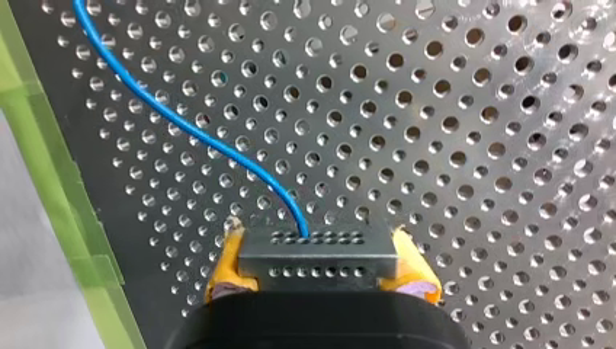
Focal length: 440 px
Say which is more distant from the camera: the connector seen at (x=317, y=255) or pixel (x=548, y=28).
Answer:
pixel (x=548, y=28)
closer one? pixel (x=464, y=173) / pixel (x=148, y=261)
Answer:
pixel (x=464, y=173)
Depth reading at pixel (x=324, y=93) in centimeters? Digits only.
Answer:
24.8
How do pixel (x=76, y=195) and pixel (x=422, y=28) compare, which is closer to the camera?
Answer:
pixel (x=422, y=28)
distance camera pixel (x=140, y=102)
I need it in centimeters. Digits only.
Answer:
27.5
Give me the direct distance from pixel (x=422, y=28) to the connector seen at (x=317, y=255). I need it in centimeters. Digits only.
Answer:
16.2
